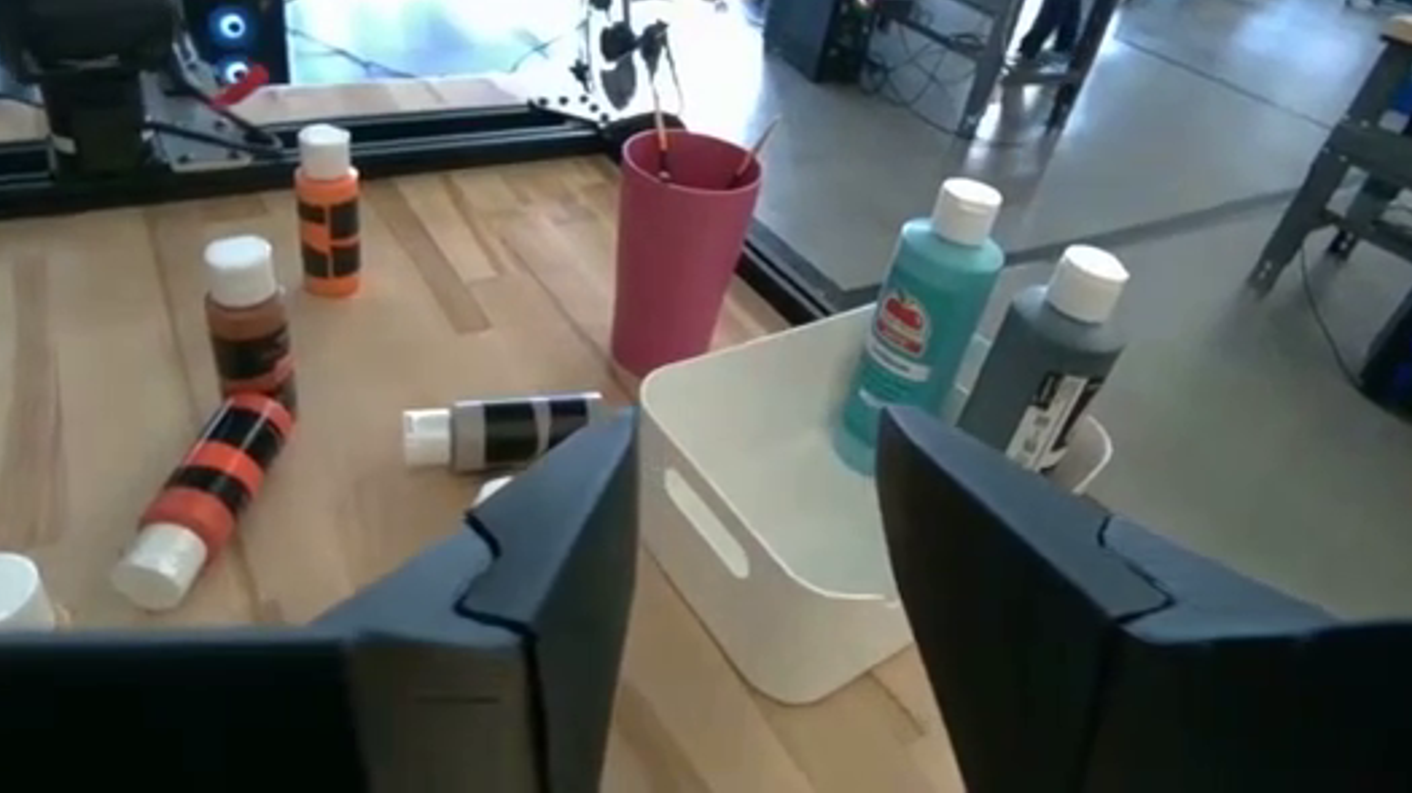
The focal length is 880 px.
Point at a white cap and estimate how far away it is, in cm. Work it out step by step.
Pixel: (157, 568)
Opposite edges: (132, 546), (190, 586)
Size in pixels = sqrt((190 - 132)^2 + (586 - 546)^2) = 70 px
Real size ≈ 2.6 cm
Depth = focal length * real size / size in pixels = 880 * 2.6 / 70 = 32.7 cm
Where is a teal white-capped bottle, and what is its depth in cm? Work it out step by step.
Pixel: (948, 264)
Opposite edges: (876, 311), (967, 343)
Size in pixels = sqrt((967 - 876)^2 + (343 - 311)^2) = 96 px
Real size ≈ 4.6 cm
Depth = focal length * real size / size in pixels = 880 * 4.6 / 96 = 42.2 cm
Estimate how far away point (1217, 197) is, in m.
3.238
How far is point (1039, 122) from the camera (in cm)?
362.5
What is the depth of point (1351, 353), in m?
2.424
